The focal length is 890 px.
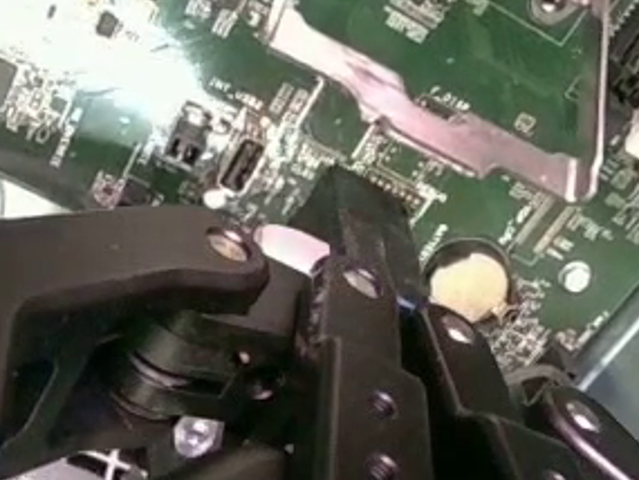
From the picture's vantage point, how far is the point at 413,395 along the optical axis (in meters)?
0.10

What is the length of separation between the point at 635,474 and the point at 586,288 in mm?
122

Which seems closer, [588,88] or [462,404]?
[462,404]

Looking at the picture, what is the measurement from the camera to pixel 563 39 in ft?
0.65

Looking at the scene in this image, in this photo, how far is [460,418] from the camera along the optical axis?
0.348ft

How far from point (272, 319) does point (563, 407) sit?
1.65 inches

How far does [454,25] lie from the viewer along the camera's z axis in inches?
7.75

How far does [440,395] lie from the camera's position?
112 millimetres

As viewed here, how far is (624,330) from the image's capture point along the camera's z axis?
0.23 m

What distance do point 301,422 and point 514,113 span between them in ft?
0.44

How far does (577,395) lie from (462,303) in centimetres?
9.7

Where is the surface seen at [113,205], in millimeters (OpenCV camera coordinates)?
(-50, -8, 215)

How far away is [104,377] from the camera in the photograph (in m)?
0.11

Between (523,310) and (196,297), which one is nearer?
(196,297)

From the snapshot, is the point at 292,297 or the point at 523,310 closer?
the point at 292,297

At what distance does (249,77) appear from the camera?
0.659 feet

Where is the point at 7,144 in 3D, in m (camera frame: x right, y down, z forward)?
(-0.073, -0.022, 0.207)

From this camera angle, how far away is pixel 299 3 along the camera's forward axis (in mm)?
194

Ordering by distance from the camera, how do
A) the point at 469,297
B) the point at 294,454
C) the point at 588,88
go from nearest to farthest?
the point at 294,454, the point at 588,88, the point at 469,297

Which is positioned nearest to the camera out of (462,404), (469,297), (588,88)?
(462,404)

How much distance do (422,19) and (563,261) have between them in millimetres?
73

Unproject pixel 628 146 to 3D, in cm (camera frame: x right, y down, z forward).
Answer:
(6.6, -2.0, 19.2)

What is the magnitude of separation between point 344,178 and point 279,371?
5.8 cm
